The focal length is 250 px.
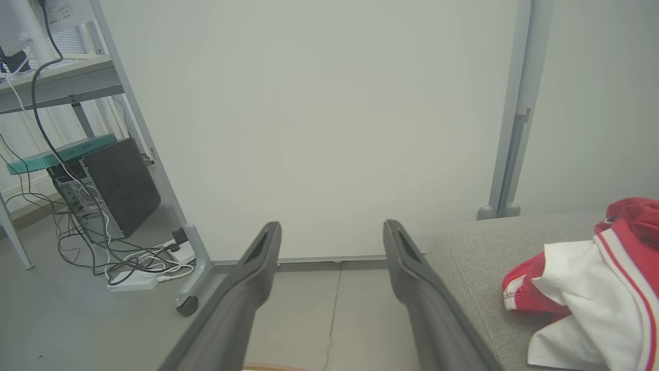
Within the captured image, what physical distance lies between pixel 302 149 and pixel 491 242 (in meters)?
0.505

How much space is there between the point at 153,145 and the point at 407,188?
0.766 m

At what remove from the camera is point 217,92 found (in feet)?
2.160

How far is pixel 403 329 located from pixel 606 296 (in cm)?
55.5

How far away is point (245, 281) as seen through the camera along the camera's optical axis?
0.078m

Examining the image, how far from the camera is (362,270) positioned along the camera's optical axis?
91.8cm

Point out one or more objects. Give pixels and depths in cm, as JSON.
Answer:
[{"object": "seat", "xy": [478, 252], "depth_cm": 40.2}]

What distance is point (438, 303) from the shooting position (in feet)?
0.228

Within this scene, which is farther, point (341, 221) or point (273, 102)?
point (341, 221)

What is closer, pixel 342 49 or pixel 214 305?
pixel 214 305

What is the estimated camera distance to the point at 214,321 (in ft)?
0.211

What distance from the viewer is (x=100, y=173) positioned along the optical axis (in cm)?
126.6

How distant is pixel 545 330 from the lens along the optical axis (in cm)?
23.5

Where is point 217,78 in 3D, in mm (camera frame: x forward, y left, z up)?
(641, 291, 331)

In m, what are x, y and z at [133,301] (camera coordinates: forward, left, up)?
(0.919, 0.733, -0.351)

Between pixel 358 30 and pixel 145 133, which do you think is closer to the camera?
pixel 358 30

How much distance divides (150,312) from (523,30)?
1334 millimetres

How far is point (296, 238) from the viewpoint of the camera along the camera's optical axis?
862 mm
